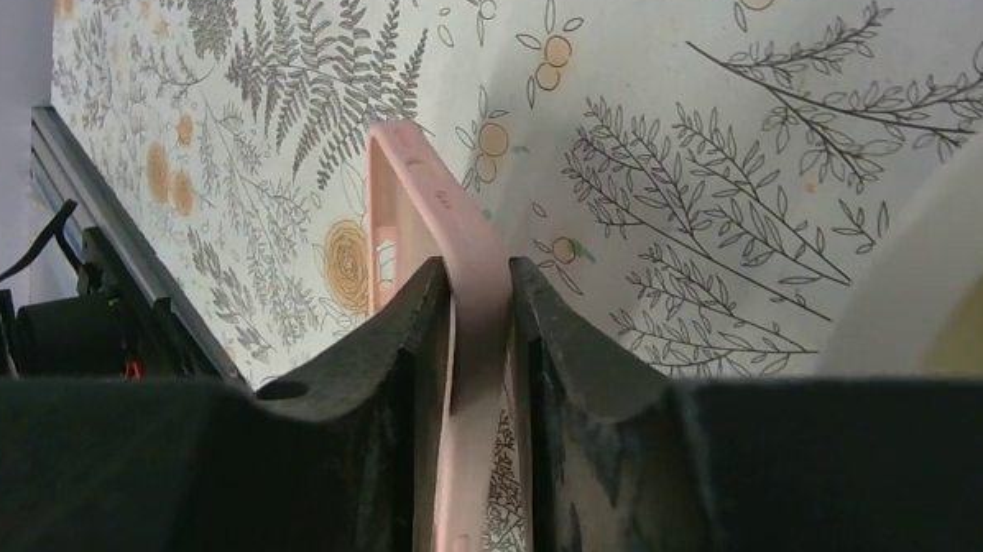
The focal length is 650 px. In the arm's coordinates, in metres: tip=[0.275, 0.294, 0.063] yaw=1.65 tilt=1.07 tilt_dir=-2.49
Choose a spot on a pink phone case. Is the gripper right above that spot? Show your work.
Pink phone case: pixel (472, 255)
Going straight down, the gripper lands at: (597, 255)
Offset right in the picture ≈ 0.012 m (as if seen from straight overhead; perspective puts the point's pixel left of the landing spot)
Offset up in the picture ≈ 0.007 m
Picture right, in the arm's axes = (cos(yaw), sin(yaw)) = (cos(1.65), sin(1.65)) = (-0.079, 0.997)
Picture up, in the arm's axes = (-sin(yaw), cos(yaw)) = (-0.997, -0.079)
Move = offset right · picture right + offset up · picture up = 0.012 · (-0.079, 0.997) + 0.007 · (-0.997, -0.079) = (-0.008, 0.011) m
New position = tip + move = (0.275, 0.294) + (-0.008, 0.011) = (0.267, 0.305) m
Length of the move = √((-0.008)² + 0.011²) = 0.014 m
Lined up (within 0.02 m)? 0.014 < 0.02, so yes
